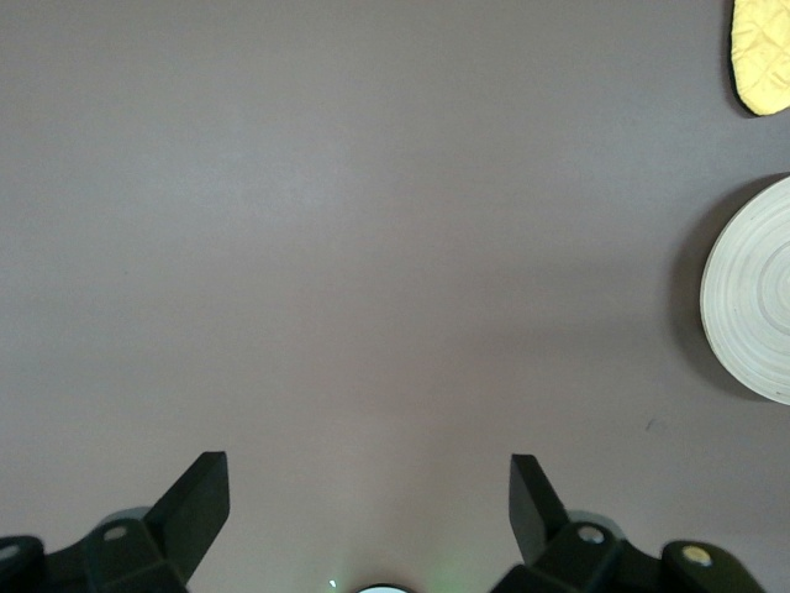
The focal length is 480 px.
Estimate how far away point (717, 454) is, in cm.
66.5
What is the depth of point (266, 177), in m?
0.62
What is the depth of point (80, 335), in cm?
66.6
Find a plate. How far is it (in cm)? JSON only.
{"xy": [744, 299], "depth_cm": 60.7}
